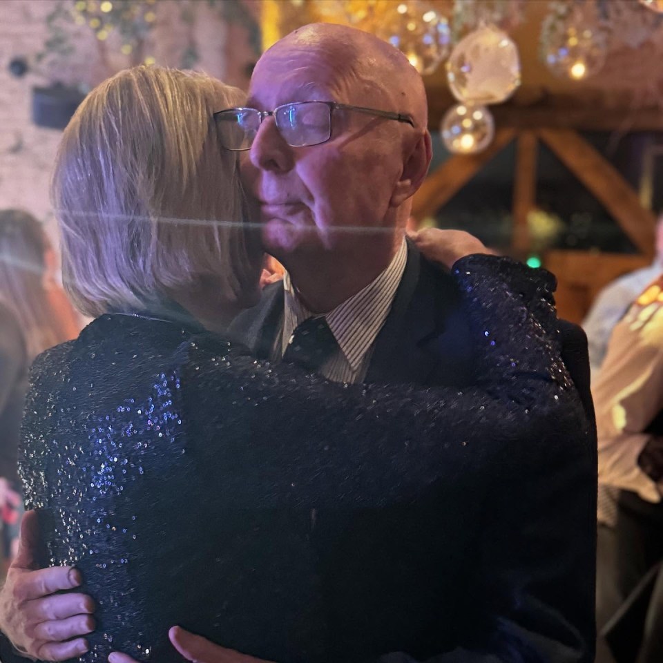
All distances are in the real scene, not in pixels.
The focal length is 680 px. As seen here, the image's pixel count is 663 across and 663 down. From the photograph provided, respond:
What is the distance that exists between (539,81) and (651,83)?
3.11ft

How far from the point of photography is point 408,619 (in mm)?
647

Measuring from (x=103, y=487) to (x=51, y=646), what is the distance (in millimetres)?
202

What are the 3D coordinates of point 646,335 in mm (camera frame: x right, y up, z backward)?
(679, -10, -1454)

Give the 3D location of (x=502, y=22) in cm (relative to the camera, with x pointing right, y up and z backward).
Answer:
(44, 80, -174)

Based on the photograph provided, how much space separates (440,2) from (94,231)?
103 centimetres

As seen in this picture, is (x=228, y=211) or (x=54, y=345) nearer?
(x=228, y=211)

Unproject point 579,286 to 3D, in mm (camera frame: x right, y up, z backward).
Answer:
(1277, 233, -3482)

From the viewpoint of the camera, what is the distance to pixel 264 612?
2.02 ft

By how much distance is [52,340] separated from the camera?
2.98ft

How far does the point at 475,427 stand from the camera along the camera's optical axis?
0.59m

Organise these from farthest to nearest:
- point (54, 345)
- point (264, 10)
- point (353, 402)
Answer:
1. point (264, 10)
2. point (54, 345)
3. point (353, 402)

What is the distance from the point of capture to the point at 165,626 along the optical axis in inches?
23.8

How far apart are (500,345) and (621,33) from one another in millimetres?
1732

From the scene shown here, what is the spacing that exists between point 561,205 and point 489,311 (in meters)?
4.39

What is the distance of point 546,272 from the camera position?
719 millimetres

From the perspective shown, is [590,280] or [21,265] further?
[590,280]

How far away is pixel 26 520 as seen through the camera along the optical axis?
2.35 ft

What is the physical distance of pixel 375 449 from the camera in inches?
23.0

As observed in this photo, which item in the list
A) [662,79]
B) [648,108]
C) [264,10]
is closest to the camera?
[264,10]

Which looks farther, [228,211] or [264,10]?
[264,10]

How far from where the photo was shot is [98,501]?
1.98 feet

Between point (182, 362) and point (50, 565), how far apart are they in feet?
0.93
